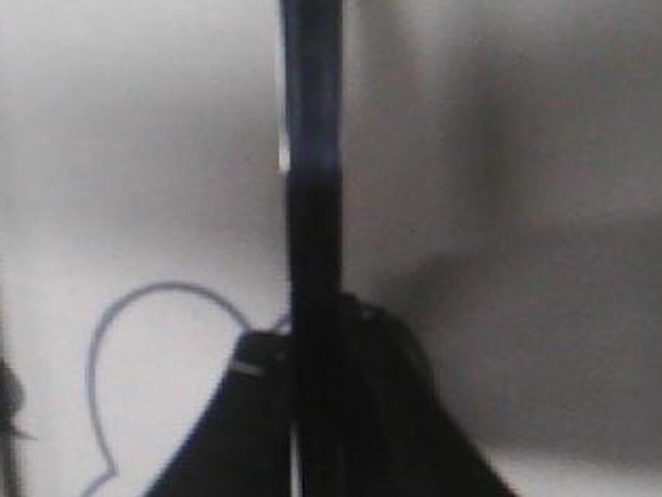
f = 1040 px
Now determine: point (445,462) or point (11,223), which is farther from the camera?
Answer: point (11,223)
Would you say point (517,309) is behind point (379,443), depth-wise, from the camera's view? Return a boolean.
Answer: True
